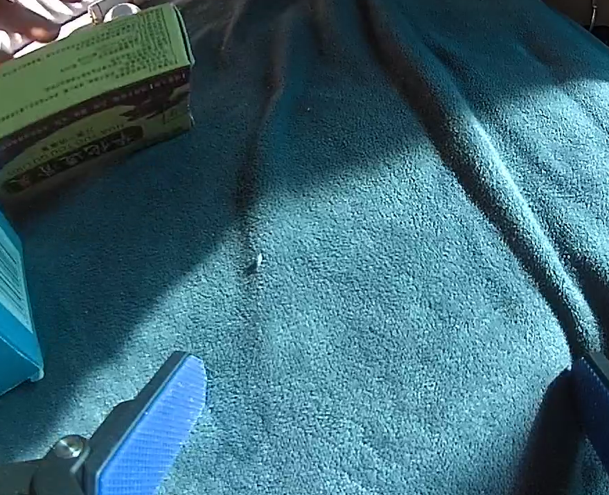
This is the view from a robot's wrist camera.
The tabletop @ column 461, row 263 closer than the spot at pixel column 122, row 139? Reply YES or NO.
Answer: YES.
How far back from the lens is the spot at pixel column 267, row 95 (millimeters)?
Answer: 195 mm.
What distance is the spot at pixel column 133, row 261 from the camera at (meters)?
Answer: 0.145 m.
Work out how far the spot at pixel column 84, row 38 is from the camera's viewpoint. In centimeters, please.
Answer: 15.1 cm.
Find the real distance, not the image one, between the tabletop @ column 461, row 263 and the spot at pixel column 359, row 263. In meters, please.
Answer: 0.033 m.
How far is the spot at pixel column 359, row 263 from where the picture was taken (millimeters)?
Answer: 135 mm.
